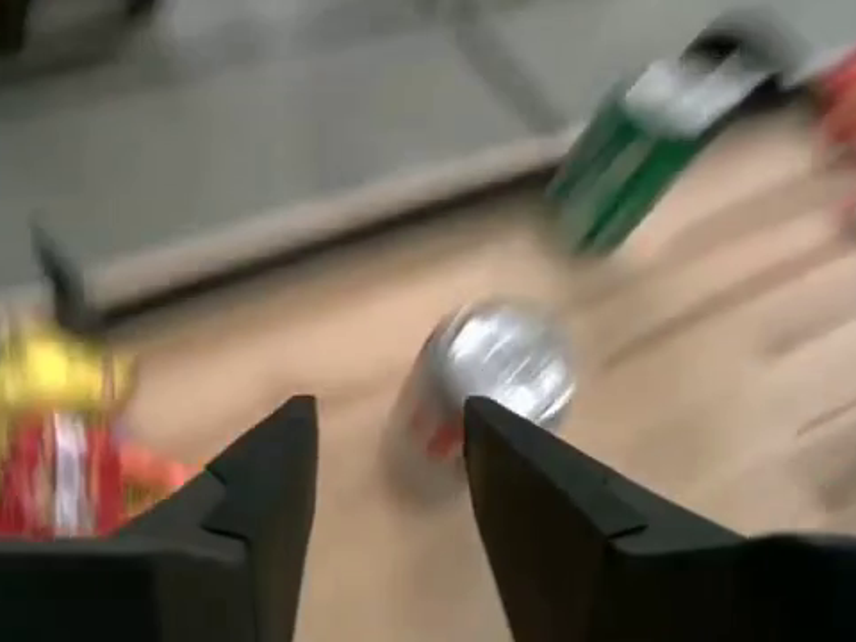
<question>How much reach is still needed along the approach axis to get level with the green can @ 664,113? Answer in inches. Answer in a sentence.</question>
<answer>Projected onto the approach axis, the distance from the fingertips to the green can @ 664,113 comes to 9 in.</answer>
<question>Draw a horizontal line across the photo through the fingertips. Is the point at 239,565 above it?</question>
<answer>No.</answer>
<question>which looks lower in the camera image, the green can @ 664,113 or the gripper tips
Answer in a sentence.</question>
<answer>The gripper tips are lower in the camera image.</answer>
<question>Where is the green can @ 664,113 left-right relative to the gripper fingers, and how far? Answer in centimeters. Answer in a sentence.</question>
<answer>The left/right gap between the gripper fingers and the green can @ 664,113 measures 16 cm right.</answer>
